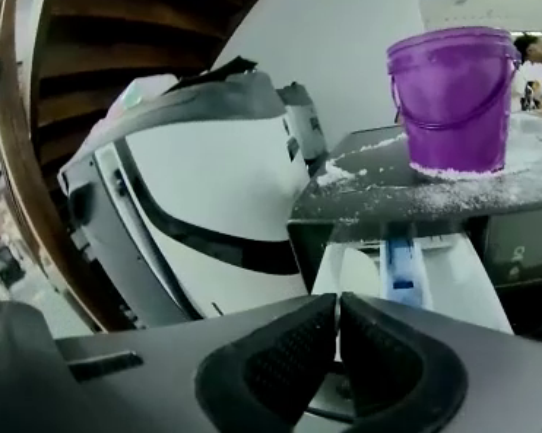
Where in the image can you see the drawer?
(453,280)

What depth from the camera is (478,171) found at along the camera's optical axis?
177 mm

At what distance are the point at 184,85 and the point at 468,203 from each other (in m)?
0.628

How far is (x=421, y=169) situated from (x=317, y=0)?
1.624 m

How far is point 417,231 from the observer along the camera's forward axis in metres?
0.187

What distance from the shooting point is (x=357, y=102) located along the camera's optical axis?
1.393 metres

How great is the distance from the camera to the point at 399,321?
0.231 feet

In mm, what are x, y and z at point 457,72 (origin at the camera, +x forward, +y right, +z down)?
(134, 175, -142)

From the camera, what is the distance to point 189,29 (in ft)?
3.614

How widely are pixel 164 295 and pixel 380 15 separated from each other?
6.204ft

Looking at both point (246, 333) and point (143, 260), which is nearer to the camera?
point (246, 333)

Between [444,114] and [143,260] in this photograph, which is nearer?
[444,114]

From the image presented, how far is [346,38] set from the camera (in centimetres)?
116.3

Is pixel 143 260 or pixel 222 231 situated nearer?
pixel 222 231

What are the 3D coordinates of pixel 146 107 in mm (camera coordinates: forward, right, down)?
(435, -277, -219)

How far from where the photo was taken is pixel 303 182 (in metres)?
0.652

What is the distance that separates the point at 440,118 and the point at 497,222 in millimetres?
130

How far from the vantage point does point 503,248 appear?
134 millimetres
